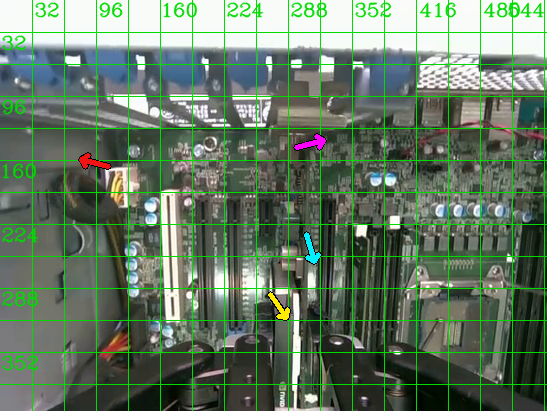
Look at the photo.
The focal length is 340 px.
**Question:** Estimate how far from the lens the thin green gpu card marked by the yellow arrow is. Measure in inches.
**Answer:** 4.9 in

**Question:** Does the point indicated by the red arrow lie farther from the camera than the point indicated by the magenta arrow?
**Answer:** No

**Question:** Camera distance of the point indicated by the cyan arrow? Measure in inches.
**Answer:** 9.0 in

